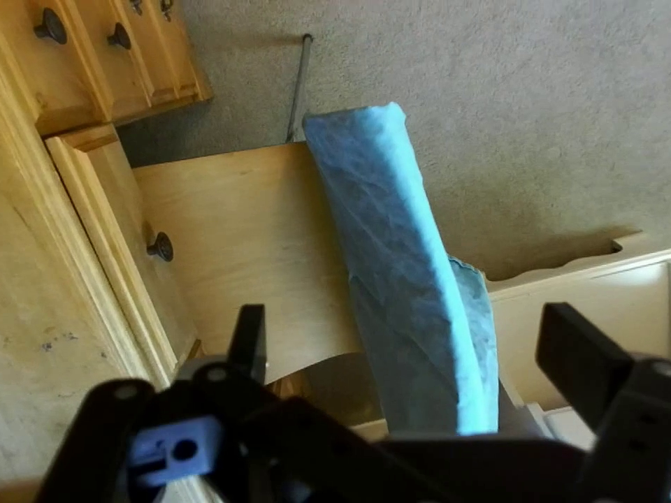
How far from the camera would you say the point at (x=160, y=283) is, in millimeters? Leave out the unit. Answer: 520
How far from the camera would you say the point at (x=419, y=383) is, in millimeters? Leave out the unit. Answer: 536
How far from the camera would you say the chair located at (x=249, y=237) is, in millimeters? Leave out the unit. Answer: 780
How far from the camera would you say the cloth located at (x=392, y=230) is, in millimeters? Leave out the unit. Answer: 416
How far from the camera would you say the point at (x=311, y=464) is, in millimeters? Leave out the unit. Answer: 82
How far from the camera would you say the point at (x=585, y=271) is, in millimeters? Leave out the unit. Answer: 1118
